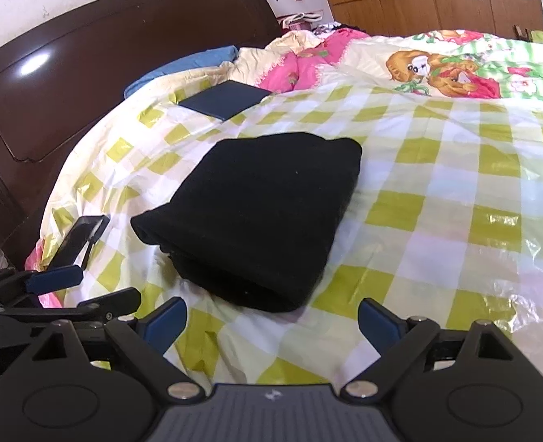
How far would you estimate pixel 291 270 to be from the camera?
230 millimetres

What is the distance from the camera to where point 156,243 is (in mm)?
309

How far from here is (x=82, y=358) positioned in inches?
2.34

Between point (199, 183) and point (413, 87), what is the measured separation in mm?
539

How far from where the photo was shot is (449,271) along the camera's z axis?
0.215 metres

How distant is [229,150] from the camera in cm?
39.3

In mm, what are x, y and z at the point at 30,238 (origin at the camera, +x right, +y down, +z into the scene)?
(-682, 43, 652)

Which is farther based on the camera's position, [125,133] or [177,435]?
[125,133]

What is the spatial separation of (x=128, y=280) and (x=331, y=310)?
0.252 metres

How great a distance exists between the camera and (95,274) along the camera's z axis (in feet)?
1.287

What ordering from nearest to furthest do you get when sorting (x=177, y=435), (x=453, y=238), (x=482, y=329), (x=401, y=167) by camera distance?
(x=177, y=435) → (x=482, y=329) → (x=453, y=238) → (x=401, y=167)

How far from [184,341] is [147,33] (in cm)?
105.1

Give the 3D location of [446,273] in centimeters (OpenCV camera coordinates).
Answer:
(14.4, 4.2, 21.6)

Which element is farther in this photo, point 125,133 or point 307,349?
point 125,133

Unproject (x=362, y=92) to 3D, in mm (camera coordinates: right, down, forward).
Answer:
(178, -254, 541)

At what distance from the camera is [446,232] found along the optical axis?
0.245 m

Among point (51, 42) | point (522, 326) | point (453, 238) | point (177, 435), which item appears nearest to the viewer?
point (177, 435)

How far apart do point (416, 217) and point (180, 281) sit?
0.259 meters

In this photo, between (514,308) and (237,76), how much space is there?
921 mm

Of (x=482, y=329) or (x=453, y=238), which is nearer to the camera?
(x=482, y=329)

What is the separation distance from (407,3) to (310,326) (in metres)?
2.289

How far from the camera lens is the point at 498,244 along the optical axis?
0.212 metres

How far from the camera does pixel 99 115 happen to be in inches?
30.53
